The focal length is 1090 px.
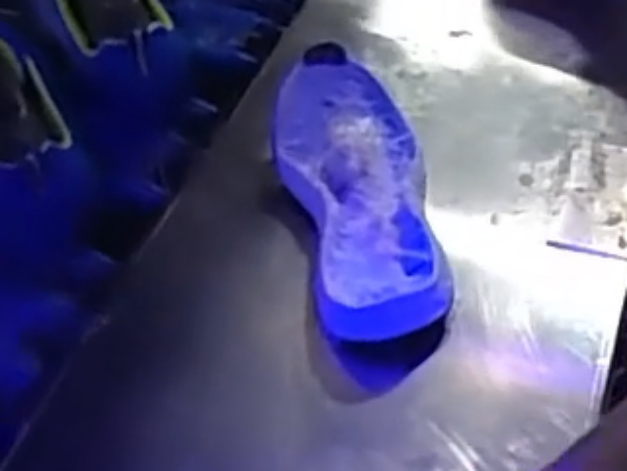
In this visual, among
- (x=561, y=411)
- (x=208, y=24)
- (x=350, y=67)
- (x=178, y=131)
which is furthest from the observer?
(x=208, y=24)

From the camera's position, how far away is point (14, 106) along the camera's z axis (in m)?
0.57

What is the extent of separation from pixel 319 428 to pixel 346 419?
0.01 m

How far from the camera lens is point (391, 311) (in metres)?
0.49

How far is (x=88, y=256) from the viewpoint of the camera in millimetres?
602

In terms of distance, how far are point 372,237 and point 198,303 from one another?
0.09 meters

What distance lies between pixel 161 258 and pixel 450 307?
148mm

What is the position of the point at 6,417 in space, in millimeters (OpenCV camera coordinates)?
(-146, 86, 529)

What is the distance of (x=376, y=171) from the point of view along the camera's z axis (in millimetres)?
573

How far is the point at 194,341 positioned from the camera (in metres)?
0.51

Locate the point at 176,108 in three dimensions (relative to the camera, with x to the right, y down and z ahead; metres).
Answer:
(-0.085, -0.079, 0.677)

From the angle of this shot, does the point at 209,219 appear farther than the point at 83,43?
No

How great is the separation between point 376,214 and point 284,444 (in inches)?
5.20

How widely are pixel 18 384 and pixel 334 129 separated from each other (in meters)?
0.21

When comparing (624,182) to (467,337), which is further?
(624,182)

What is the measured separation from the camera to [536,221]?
1.832 ft

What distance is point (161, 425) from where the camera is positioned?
0.49m

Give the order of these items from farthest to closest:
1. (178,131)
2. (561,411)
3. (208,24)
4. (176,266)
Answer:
1. (208,24)
2. (178,131)
3. (176,266)
4. (561,411)

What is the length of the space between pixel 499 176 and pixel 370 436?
0.17 metres

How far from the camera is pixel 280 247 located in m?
0.55

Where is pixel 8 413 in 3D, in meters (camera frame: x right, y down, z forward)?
(-0.145, 0.085, 0.530)

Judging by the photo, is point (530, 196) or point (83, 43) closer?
point (530, 196)

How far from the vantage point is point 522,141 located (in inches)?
23.54
